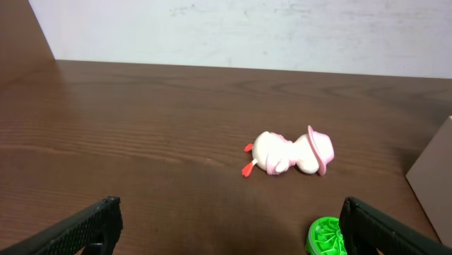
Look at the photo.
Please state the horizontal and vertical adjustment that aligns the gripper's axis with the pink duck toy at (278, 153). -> Move the gripper 6.6 centimeters to the right and 8.9 centimeters down.
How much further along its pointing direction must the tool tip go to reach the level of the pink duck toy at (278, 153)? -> It's 18.3 centimeters.
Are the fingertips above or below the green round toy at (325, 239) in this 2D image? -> The fingertips appear above the green round toy at (325, 239) in the 2D image.
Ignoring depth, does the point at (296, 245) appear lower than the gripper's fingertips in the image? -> Yes.
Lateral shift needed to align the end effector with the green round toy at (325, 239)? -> Roughly 9.5 centimeters to the right.
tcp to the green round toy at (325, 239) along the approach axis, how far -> 7.9 centimeters or so.
